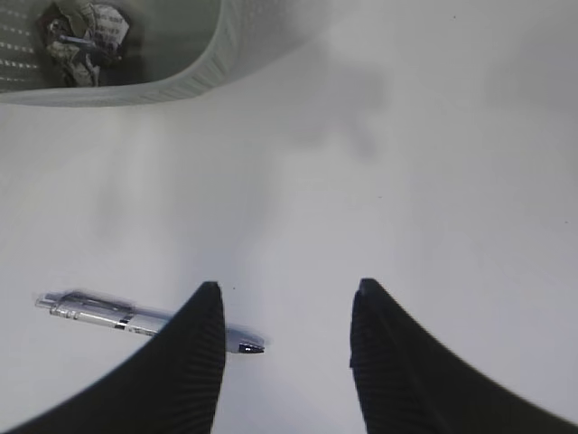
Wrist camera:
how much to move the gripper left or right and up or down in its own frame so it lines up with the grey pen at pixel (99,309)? left by 0.117 metres, then down by 0.109 metres
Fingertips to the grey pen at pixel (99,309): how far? 0.209 metres
